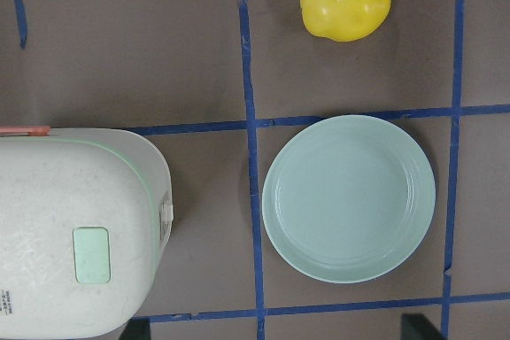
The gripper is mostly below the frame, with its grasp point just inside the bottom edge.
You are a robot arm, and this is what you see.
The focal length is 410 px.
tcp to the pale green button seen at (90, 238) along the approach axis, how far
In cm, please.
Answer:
Around 14.8 centimeters
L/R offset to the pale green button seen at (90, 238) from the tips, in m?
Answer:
Left: 0.126 meters
